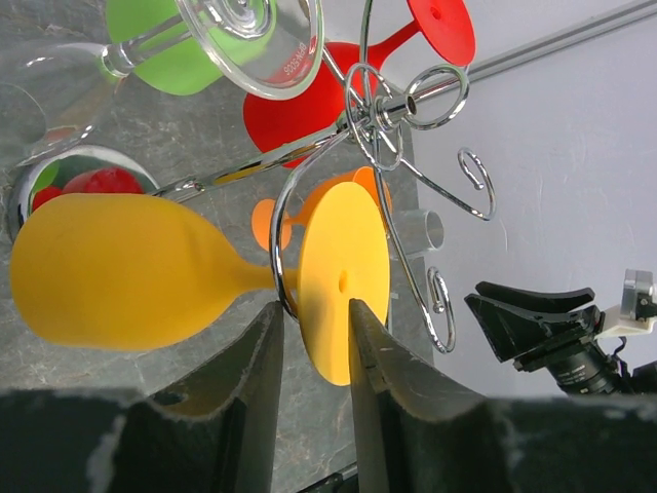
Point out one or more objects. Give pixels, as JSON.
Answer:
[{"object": "yellow wine glass", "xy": [122, 286]}]

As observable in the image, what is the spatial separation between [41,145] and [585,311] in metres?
0.54

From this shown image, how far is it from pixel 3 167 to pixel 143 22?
20.9 centimetres

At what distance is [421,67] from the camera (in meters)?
0.93

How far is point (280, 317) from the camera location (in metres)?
0.13

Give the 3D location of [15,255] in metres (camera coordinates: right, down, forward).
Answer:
(-0.148, 0.004, 0.206)

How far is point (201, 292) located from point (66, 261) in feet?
0.20

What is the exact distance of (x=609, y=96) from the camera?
80.7cm

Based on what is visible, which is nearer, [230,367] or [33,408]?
[33,408]

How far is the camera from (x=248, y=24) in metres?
0.14

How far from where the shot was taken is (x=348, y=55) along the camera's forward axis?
0.32 meters

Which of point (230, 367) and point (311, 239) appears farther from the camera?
point (311, 239)

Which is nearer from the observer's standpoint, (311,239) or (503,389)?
(311,239)

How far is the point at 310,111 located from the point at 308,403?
0.43 metres

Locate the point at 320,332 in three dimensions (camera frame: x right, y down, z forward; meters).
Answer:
(-0.003, 0.029, 0.150)

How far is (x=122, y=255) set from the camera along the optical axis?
0.20 metres

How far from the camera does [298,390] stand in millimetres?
607

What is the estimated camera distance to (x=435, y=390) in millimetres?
72
